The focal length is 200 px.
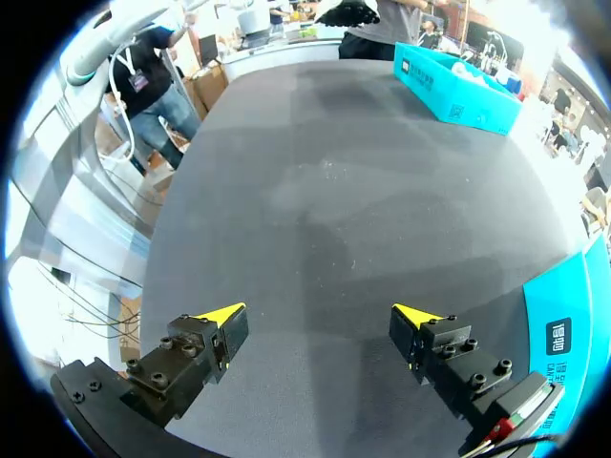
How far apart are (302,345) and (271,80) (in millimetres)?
783

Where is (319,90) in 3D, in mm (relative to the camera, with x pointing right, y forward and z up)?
(0, 469, 417)

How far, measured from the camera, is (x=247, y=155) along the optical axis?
0.354 m

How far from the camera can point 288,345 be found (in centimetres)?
20.5

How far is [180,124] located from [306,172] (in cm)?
115.6

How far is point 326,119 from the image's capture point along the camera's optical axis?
0.387m

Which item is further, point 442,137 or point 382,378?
point 442,137

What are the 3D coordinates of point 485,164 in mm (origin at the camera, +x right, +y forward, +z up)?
(366, 309, 155)

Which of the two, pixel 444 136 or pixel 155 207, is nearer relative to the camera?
pixel 444 136

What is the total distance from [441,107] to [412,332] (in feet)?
1.715

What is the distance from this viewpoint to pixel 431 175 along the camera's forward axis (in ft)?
0.981

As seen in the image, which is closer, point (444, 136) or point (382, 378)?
point (382, 378)

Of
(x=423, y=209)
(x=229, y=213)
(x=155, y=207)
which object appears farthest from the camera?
(x=155, y=207)

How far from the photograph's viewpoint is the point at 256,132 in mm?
389

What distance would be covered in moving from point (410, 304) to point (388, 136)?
311 millimetres

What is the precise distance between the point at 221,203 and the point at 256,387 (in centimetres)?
28.0

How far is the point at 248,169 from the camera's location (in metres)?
0.334

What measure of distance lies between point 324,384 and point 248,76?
100.4 cm

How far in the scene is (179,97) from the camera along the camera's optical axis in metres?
0.750

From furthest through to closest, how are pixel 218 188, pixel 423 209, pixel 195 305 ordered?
pixel 218 188 → pixel 423 209 → pixel 195 305

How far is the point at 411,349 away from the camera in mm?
75

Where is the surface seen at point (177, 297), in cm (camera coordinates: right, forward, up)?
(-21.4, 23.7, -9.4)

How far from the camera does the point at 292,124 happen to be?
0.388 metres
